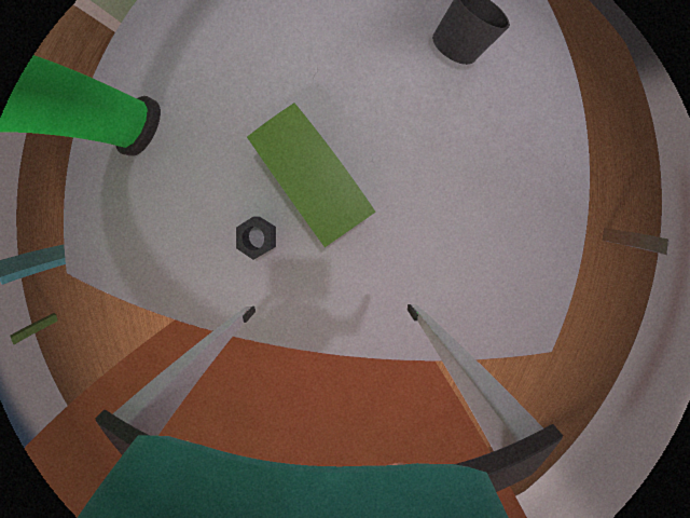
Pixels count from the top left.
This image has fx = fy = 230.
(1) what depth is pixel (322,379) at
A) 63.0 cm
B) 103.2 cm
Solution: A) 63.0 cm
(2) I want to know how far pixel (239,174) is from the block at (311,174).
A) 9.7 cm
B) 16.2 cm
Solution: A) 9.7 cm
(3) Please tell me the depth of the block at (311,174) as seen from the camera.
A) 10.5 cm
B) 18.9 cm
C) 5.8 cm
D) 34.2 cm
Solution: B) 18.9 cm
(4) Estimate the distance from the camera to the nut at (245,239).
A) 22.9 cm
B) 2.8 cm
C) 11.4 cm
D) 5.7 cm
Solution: A) 22.9 cm
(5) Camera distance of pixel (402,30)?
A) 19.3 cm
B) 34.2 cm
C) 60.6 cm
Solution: A) 19.3 cm
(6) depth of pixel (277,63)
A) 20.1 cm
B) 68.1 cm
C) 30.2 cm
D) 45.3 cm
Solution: A) 20.1 cm
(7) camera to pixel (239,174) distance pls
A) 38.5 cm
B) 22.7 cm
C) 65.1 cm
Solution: B) 22.7 cm
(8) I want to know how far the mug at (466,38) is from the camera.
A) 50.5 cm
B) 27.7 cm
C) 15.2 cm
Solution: C) 15.2 cm
